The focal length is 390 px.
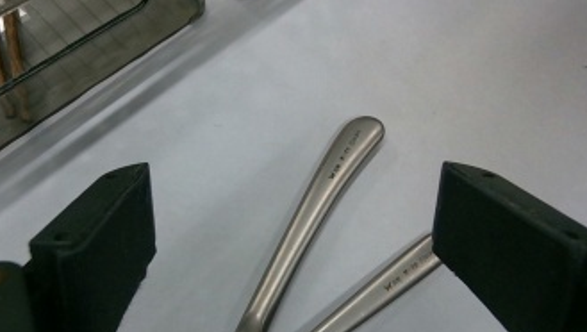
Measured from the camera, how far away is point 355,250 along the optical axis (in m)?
0.171

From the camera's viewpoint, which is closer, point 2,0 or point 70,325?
point 70,325

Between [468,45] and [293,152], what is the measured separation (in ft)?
0.398

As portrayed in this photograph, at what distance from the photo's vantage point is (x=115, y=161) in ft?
0.554

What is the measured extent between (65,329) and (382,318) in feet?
0.424

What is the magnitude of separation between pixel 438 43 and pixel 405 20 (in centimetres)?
2.2

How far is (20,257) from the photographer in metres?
0.149

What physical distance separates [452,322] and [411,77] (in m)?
0.119

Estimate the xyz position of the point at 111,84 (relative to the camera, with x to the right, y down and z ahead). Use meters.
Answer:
(-0.089, -0.040, 0.181)

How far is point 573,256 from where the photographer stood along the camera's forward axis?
68 mm

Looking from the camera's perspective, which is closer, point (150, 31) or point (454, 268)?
point (454, 268)

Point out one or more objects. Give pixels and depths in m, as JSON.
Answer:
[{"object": "fork", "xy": [305, 229], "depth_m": 0.170}]

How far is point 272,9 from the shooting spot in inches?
8.33

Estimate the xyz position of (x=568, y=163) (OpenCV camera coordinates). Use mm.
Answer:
(136, -2, 202)

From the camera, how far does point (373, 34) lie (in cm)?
21.5

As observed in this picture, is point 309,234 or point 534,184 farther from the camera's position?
point 534,184

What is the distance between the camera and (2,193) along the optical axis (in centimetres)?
15.6

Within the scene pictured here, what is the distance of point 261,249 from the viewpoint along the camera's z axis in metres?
0.165
